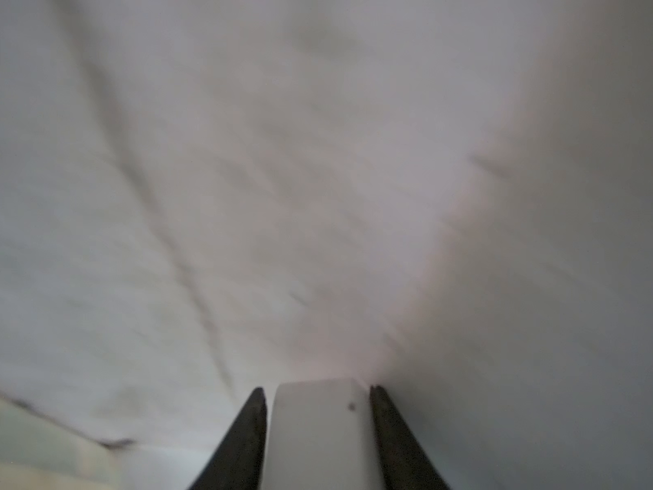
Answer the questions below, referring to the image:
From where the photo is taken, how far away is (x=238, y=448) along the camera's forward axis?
0.217 ft

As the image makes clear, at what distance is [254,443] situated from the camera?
72mm

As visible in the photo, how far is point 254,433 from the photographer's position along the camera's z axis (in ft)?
0.24

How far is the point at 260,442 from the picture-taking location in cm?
8.1

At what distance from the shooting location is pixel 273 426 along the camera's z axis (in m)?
0.08

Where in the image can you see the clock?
[319,427]

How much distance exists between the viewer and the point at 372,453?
74mm

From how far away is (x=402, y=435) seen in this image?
0.235 feet
